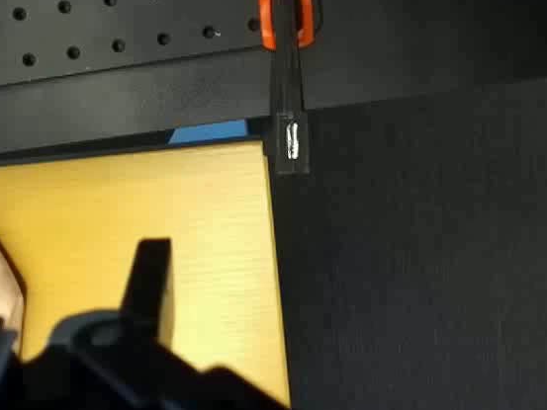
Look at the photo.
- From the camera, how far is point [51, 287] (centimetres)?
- 55.0 cm or so.
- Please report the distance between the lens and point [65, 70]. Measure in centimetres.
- That's 39.6 cm.
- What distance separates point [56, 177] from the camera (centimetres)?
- I'd estimate 53.2 cm.
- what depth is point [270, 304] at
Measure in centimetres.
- Point [270, 304] sits about 56.6 cm away.
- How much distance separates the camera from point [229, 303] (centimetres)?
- About 56.3 cm.
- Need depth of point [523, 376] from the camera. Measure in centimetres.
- Close to 142.9 cm.
